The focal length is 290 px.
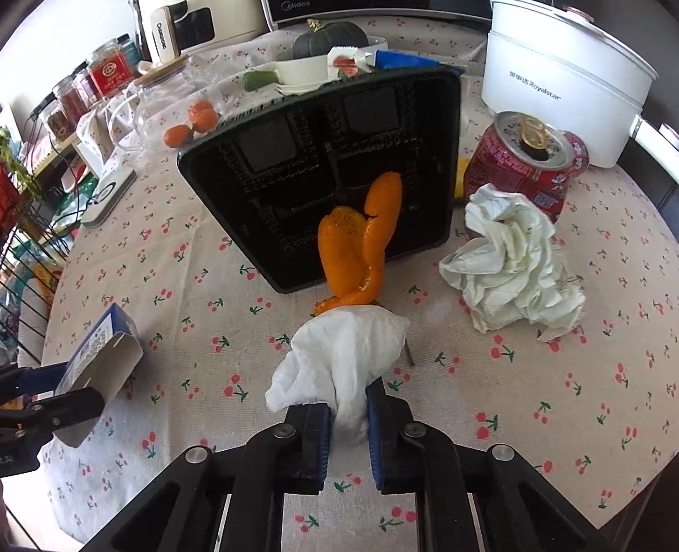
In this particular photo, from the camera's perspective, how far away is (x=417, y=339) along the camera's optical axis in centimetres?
15.5

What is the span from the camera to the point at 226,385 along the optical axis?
0.151 metres

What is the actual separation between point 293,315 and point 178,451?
11.4cm

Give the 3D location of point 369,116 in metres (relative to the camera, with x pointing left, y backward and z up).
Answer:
(-0.012, -0.106, 0.067)

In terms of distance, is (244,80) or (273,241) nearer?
(273,241)

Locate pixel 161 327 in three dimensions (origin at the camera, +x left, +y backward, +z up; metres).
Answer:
(0.129, -0.177, -0.034)

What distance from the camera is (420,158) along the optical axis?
127 mm

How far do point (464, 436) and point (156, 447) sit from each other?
0.591 ft

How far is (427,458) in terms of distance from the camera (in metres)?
0.061

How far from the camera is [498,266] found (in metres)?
0.116

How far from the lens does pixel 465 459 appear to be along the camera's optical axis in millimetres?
64

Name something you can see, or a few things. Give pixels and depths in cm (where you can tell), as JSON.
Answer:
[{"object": "white tissue", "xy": [342, 352], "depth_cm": 10.3}, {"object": "dented red can", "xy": [524, 160], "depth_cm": 11.0}, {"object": "tipped black plastic tray", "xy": [328, 171], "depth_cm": 12.4}, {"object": "wire rack", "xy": [16, 273]}]

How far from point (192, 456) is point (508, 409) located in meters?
0.137

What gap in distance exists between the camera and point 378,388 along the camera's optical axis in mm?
99

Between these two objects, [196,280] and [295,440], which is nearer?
[295,440]

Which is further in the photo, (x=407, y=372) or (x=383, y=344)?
(x=407, y=372)

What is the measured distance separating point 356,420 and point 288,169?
105 millimetres

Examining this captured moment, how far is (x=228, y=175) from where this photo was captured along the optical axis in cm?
10.8
